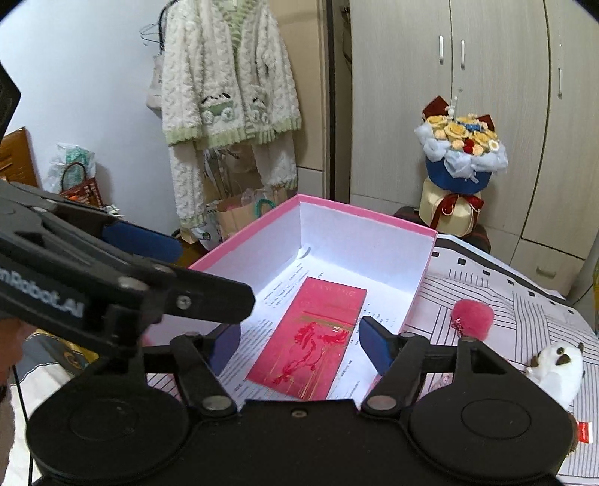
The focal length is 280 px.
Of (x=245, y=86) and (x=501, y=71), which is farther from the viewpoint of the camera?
(x=245, y=86)

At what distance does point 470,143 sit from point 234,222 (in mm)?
910

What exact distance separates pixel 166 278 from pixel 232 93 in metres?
0.97

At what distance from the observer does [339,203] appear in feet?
1.21

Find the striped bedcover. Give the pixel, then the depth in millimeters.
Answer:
(523,310), 339 millimeters

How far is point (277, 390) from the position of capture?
26.9cm

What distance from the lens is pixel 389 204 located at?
1028mm

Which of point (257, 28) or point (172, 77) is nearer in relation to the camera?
point (172, 77)

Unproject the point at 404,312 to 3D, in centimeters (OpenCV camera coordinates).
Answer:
(14.1, 7.0, 34.8)

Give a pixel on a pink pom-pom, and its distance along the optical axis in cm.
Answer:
[472, 314], 30.0 cm

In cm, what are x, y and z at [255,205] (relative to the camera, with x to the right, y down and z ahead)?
(-17.7, -22.1, 112.6)

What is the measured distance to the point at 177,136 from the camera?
775mm

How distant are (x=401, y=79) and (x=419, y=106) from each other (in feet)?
0.36

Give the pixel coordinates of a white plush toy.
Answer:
(557,368)

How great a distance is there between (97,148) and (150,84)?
1.399 feet

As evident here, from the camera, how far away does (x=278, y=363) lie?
0.977ft

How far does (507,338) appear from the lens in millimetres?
292

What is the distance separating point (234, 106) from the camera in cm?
85.3

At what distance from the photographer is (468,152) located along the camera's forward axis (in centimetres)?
55.9

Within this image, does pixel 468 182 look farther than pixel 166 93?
No
